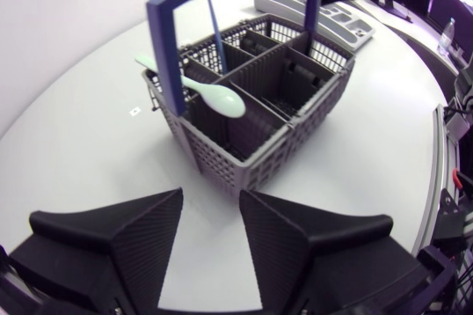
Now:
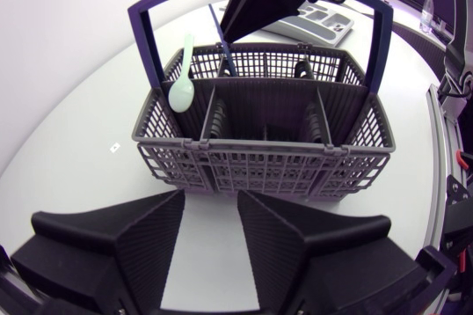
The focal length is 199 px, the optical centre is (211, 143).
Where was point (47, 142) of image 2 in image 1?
[56, 103]
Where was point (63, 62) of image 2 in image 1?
[82, 25]
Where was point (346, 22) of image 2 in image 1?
[368, 29]
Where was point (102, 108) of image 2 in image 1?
[119, 74]
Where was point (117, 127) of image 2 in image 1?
[135, 94]
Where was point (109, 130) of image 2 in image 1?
[126, 96]
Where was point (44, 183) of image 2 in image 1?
[50, 144]
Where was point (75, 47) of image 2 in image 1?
[96, 11]
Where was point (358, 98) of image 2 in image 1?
moved
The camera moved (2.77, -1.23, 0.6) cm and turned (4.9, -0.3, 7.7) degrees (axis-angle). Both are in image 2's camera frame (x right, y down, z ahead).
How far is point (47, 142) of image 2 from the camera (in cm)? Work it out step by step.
Same point in image 1: (56, 103)
Lens distortion: too large to triangulate
Depth by eye ≈ 38.4 cm
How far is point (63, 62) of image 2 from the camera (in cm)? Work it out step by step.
Same point in image 1: (82, 25)
Lens distortion: too large to triangulate
Depth by eye ≈ 44.9 cm
